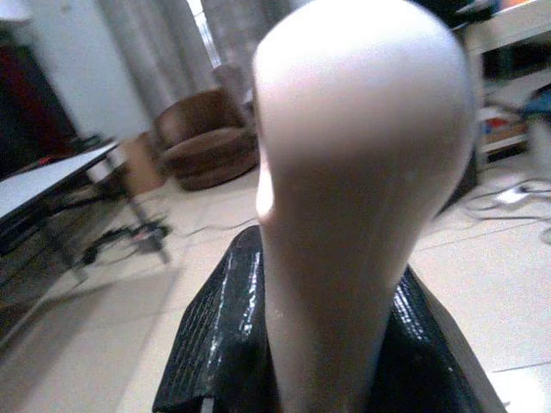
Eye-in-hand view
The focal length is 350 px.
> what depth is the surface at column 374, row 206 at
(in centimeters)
5cm.
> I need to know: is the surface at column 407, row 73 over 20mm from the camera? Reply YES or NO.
YES
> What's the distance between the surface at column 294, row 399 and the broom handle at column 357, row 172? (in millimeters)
Around 41mm.
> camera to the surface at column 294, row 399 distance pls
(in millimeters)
61mm, roughly.
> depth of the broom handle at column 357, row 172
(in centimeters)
I'd say 5cm.
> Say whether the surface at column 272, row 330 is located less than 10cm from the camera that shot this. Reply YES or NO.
YES
